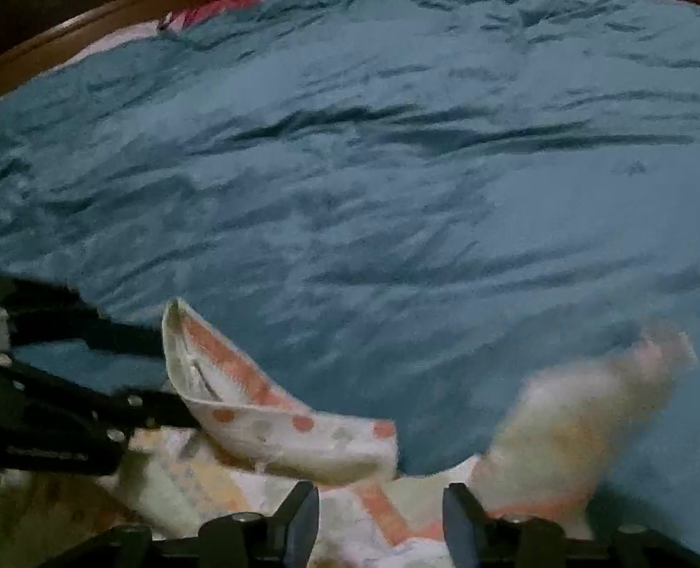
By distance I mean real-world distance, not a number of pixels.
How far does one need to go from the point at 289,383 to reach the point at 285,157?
0.36 m

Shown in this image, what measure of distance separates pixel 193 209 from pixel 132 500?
369mm

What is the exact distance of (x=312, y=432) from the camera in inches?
8.24

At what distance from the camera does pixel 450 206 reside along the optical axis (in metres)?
0.39

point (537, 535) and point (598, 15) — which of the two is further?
point (598, 15)

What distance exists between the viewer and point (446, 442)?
0.21 metres

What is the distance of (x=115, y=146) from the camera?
79.8 cm

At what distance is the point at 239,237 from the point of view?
0.44 m

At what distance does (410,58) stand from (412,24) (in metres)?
0.33

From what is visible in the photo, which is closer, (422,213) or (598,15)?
(422,213)

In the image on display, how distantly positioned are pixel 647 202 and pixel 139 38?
1.60m

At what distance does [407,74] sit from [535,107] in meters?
0.23

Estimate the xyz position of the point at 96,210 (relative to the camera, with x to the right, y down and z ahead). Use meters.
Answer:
(-0.308, -0.099, 0.586)

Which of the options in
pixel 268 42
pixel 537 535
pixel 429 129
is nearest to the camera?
pixel 537 535

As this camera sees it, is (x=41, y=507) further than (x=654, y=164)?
No

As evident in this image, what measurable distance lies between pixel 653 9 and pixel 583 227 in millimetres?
795

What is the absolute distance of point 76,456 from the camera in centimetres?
16.9

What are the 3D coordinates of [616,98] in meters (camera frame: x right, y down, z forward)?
(0.297, -0.225, 0.520)

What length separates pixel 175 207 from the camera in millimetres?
523

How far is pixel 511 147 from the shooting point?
1.524 feet

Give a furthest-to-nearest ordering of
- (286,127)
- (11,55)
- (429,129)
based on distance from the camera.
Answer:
(11,55), (286,127), (429,129)

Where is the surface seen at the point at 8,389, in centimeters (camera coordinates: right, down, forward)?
(-13.3, 3.5, 16.9)

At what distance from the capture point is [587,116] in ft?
1.58
